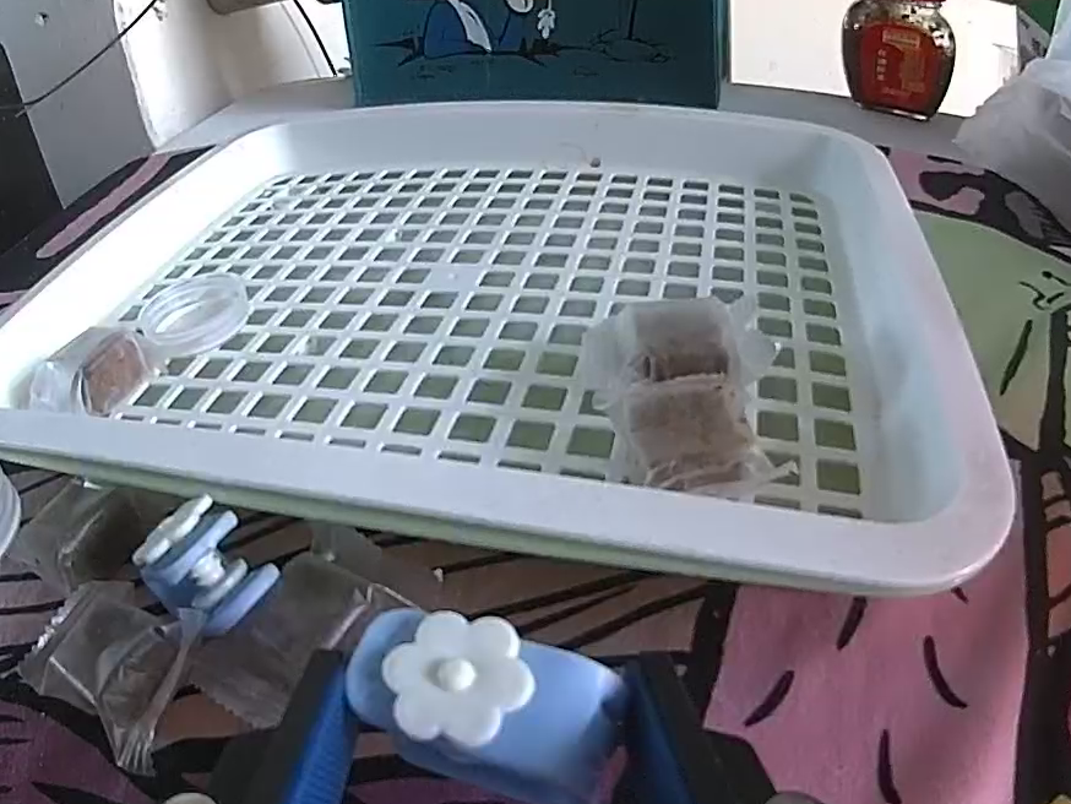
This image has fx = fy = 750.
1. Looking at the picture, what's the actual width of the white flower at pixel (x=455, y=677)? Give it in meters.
0.022 m
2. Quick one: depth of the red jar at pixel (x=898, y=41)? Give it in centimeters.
37.9 cm
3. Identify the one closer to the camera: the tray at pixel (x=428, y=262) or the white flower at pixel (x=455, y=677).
the white flower
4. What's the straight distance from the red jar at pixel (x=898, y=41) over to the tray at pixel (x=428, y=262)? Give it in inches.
14.6 in
